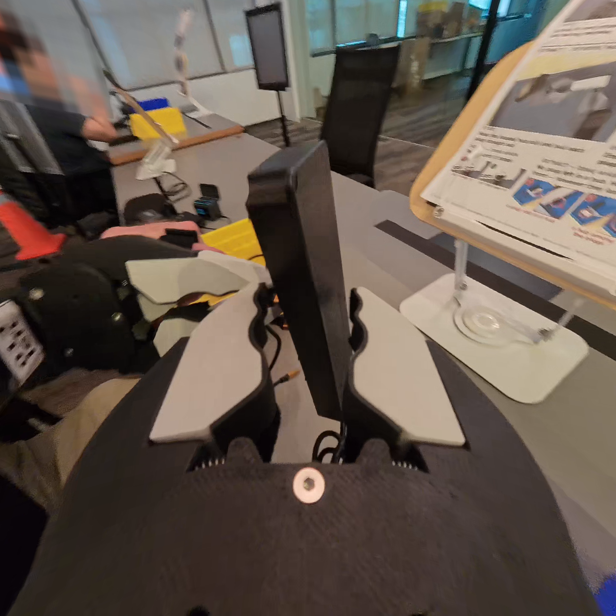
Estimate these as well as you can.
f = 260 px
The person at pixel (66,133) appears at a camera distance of 4.7 ft.
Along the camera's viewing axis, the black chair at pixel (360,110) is 3.7 ft out.
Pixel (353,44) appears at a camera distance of 15.1 ft.
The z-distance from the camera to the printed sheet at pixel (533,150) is 1.0 ft.
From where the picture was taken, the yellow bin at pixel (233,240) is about 1.8 ft away.
